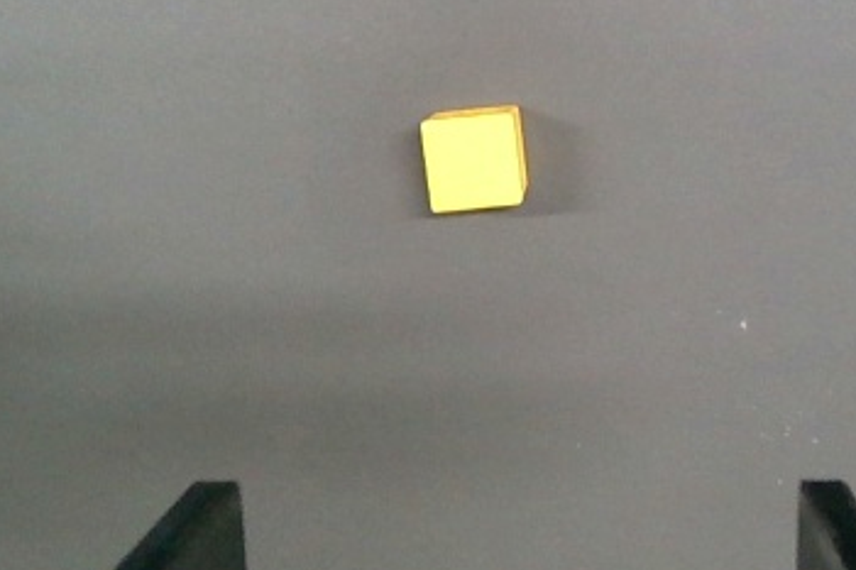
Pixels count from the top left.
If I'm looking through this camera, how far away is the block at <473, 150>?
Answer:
Estimated at 50.4 cm.
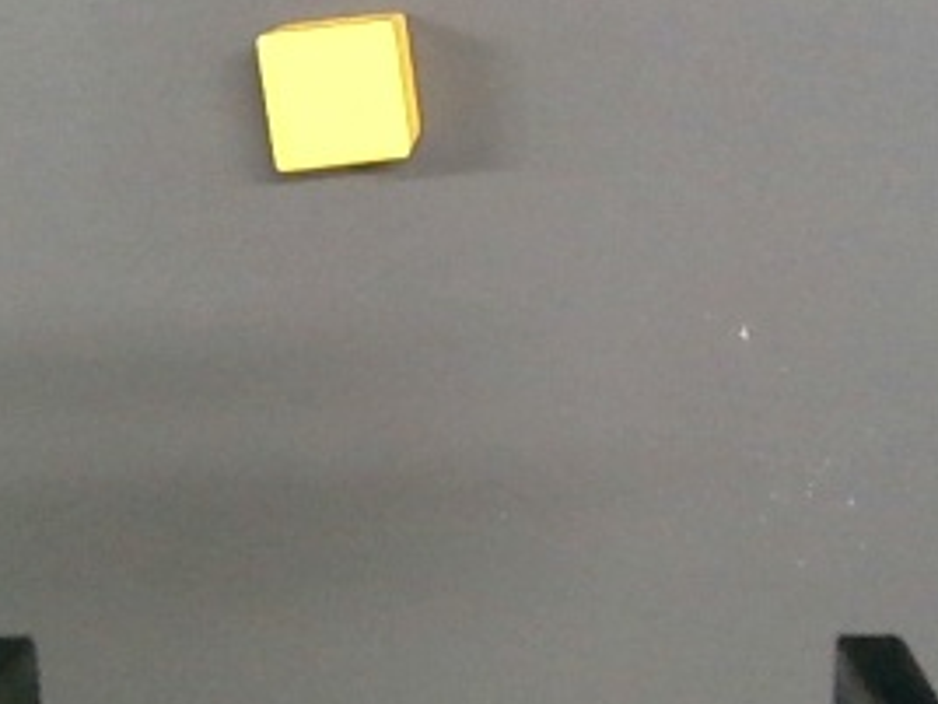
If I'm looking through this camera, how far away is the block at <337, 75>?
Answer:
Estimated at 48.4 cm.
